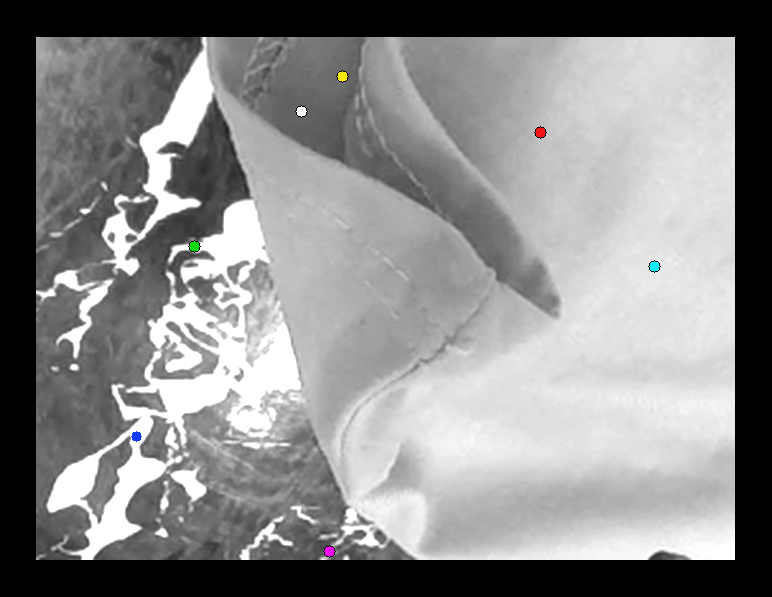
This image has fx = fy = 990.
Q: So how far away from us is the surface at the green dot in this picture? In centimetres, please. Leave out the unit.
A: 18.4
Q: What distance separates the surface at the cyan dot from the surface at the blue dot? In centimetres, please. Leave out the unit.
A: 10.8
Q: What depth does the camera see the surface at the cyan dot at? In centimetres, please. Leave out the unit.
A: 19.2
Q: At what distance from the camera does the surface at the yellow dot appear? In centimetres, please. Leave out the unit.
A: 17.2
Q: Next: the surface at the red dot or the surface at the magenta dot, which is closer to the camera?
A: surface at the red dot
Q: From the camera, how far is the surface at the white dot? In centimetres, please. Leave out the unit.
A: 17.3
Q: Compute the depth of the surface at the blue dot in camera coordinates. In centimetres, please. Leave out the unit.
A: 20.0
